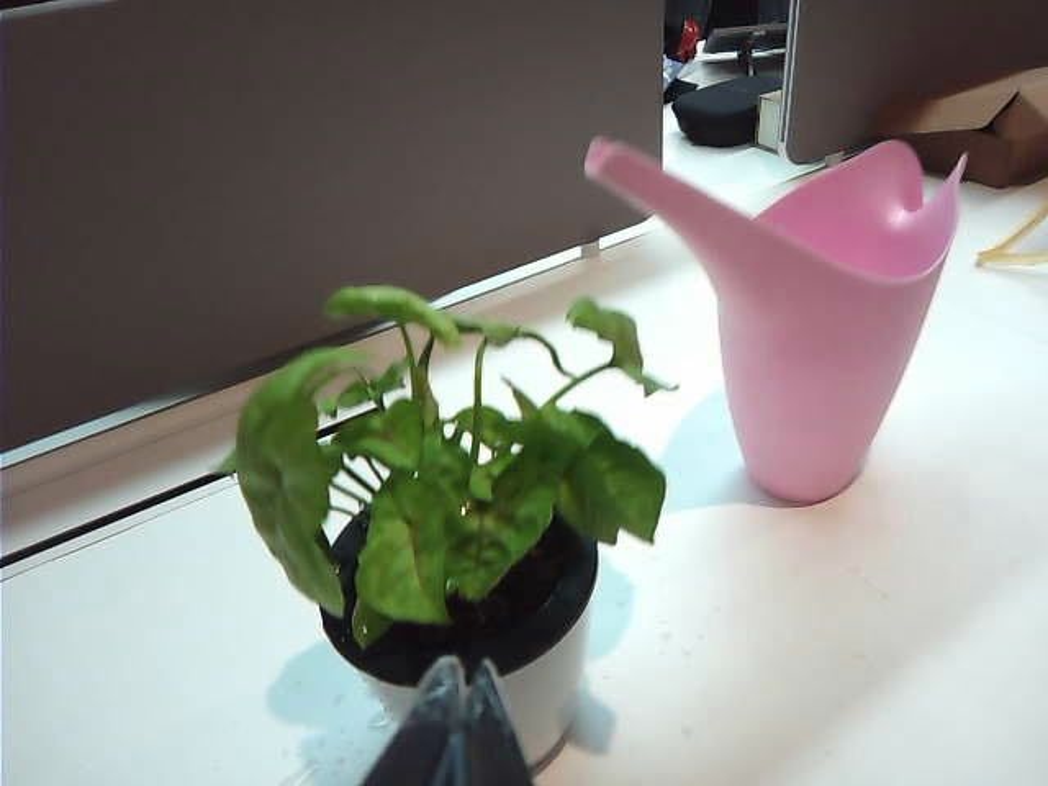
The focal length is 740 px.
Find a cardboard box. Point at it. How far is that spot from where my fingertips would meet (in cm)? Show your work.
Where the fingertips would meet: pixel (465, 693), depth ≈ 9.5 cm
Cardboard box: pixel (994, 121), depth ≈ 88.9 cm
Forward = object depth − fingertip depth = 88.9 − 9.5 = 79.4 cm
Right of the fingertips ≈ 55.4 cm
Down from the fingertips ≈ -36.4 cm
Total distance = √(forward² + right² + down²) = √(79.4² + 55.4² + (-36.4)²) = 103.4 cm
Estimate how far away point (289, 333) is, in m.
0.740
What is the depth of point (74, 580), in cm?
55.2
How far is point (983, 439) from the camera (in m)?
0.571
